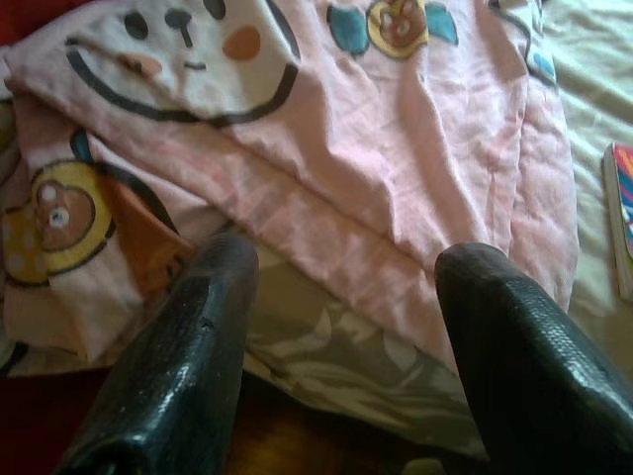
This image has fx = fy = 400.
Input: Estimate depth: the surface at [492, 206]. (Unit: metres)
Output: 0.300m
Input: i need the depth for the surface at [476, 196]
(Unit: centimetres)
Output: 30.3cm
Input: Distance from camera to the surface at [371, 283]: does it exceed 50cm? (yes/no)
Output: No
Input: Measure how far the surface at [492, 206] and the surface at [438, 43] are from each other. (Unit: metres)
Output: 0.179m
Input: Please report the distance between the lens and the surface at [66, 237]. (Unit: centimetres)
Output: 26.9cm
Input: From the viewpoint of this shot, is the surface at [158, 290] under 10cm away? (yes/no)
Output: No
